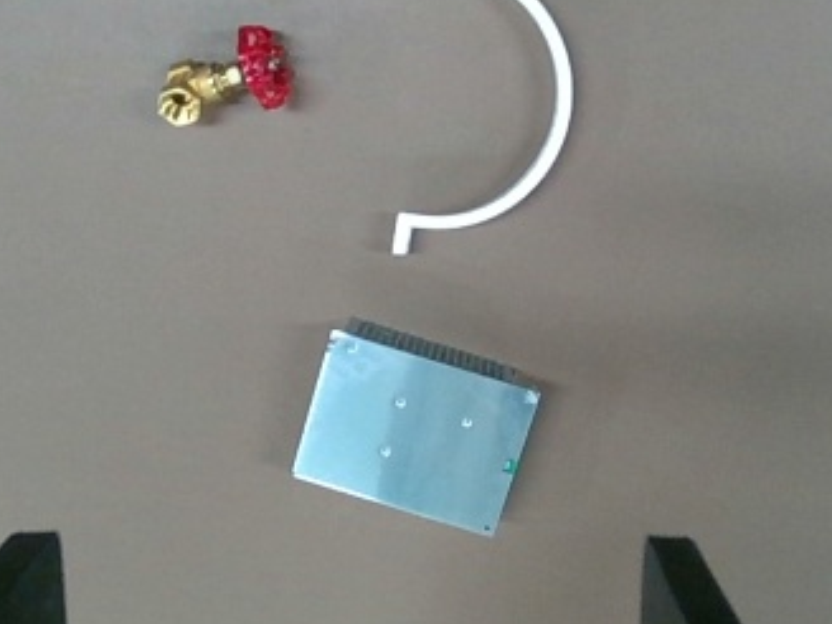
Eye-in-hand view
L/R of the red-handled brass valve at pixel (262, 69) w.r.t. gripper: Left
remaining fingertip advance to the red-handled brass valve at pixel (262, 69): 0.409 meters
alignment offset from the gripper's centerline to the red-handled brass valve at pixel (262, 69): Left: 0.077 meters, then up: 0.112 meters
